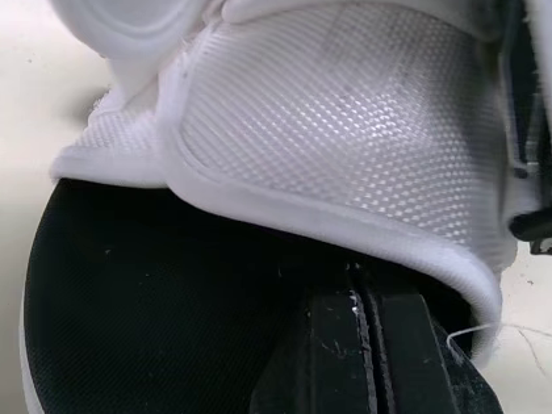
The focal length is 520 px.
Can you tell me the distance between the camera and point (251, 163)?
8.6cm

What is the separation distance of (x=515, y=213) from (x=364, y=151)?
30 millimetres

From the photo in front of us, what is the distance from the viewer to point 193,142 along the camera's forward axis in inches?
3.67

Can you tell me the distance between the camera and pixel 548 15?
72 mm

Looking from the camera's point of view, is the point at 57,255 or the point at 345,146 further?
the point at 57,255

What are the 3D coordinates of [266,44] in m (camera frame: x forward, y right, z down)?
(0.100, -0.002, -0.031)

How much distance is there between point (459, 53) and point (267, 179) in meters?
0.043

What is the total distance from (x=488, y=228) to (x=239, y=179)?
0.144ft

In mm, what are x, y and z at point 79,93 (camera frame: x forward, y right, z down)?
(179, -65, -38)

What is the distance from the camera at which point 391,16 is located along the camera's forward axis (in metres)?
0.094

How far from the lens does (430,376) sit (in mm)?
61

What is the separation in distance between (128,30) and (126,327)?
0.185ft

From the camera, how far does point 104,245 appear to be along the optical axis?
0.350ft

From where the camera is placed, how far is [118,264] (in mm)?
103

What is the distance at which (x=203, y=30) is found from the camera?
115 mm

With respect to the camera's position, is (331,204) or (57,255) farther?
(57,255)

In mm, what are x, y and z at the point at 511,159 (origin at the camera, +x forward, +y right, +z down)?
(91, 42, -8)

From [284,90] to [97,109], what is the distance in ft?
0.174

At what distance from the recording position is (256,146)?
0.289ft
